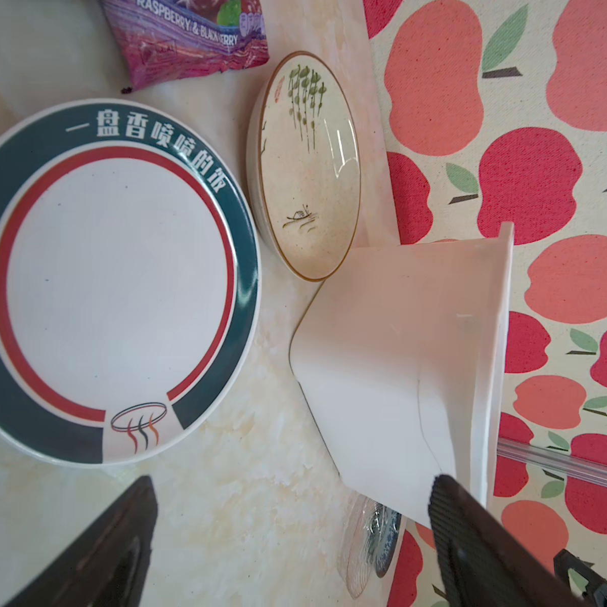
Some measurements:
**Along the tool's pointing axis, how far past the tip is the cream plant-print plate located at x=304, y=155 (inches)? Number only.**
11.2

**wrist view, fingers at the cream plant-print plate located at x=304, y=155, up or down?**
up

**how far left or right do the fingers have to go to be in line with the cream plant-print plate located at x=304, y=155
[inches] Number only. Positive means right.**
0.3

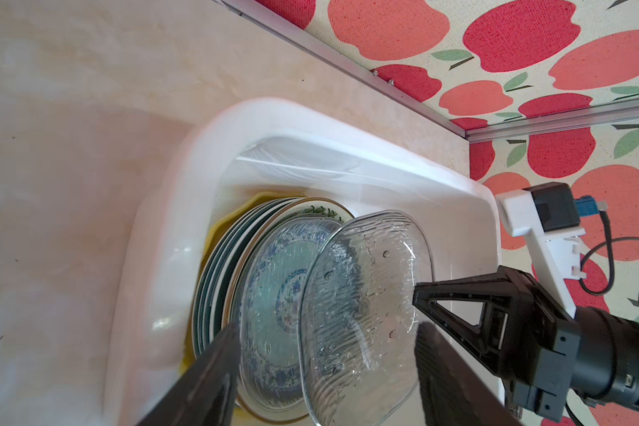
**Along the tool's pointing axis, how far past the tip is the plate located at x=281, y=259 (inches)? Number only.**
5.2

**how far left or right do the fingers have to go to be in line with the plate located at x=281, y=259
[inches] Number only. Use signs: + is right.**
-1.8

